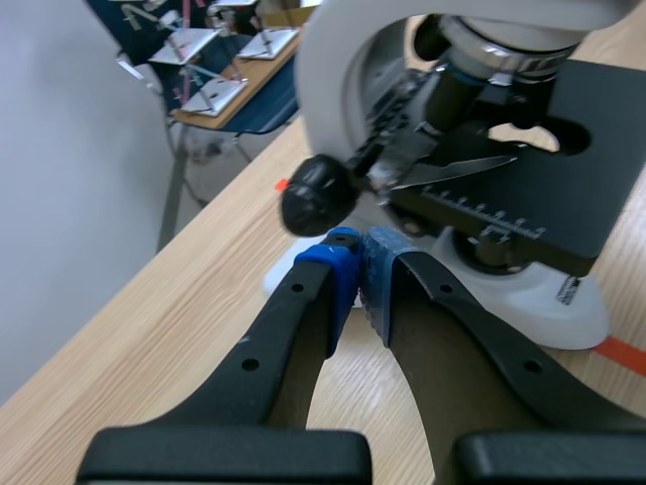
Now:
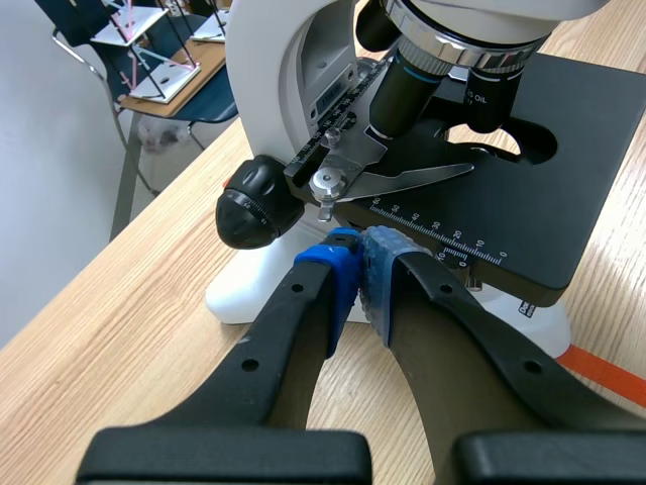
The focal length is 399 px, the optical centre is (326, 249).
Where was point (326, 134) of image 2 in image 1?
[383, 133]
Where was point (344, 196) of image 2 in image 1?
[399, 184]
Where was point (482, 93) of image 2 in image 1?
[524, 93]
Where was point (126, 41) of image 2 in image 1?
[181, 60]
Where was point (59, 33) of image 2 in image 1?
[122, 55]
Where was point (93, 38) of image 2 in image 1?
[151, 58]
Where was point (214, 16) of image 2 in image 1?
[259, 35]
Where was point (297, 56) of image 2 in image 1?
[360, 66]
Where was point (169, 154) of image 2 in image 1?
[213, 165]
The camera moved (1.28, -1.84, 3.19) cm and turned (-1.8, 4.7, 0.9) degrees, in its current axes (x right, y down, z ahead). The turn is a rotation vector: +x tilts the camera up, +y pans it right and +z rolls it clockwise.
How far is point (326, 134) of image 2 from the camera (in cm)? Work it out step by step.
In image 1: (383, 133)
Lens distortion: small
Corrected for the turn = (383, 133) rotated by (1.8, -4.7, -0.9) degrees = (348, 120)
Parallax in x = 348 - 326 = 22 px
Pixels from centre = 348 - 326 = 22 px
Depth = (focal length * move right - pixels from centre * move ahead) / parallax = (399 * 1.28 - 22 * 3.19) / 22 = (510.72 - 70.18) / 22 = 440.54 / 22 = 20.0 cm
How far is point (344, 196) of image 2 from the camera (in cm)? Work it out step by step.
In image 1: (399, 184)
Lens distortion: small
Corrected for the turn = (399, 184) rotated by (1.8, -4.7, -0.9) degrees = (365, 171)
Parallax in y = 171 - 196 = -25 px
Pixels from centre = 171 - 249 = -78 px
Depth = (focal length * move down - pixels from centre * move ahead) / parallax = (399 * (-1.84) - (-78) * 3.19) / (-25) = (-734.16 - (-248.82)) / (-25) = -485.34 / (-25) = 19.4 cm
